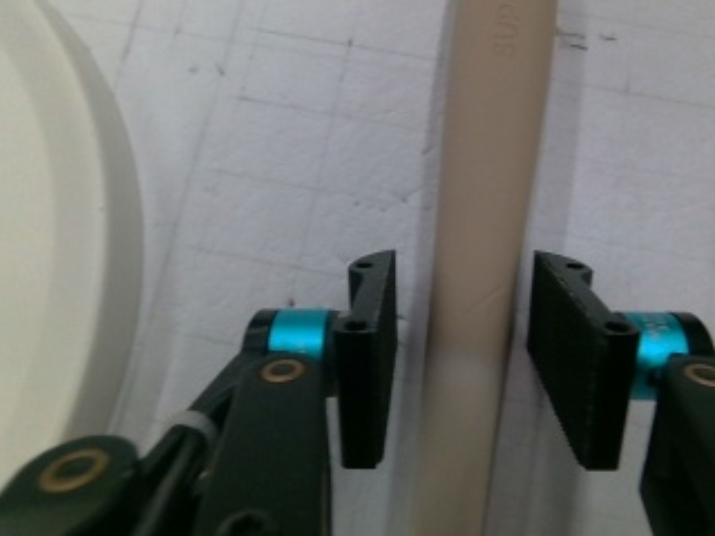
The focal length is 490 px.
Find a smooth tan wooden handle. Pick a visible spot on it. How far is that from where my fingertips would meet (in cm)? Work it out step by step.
Where the fingertips would meet: pixel (459, 300), depth ≈ 11.4 cm
Smooth tan wooden handle: pixel (506, 27), depth ≈ 9.3 cm
Ahead = object depth - fingertip depth = 9.3 - 11.4 = -2.1 cm
Right of the fingertips ≈ 0.7 cm
Down from the fingertips ≈ -5.4 cm
Total distance = √(ahead² + right² + down²) = √((-2.1)² + 0.7² + (-5.4)²) = 5.8 cm
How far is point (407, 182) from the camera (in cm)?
11.7
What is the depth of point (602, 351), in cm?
6.7
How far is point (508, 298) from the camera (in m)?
0.090
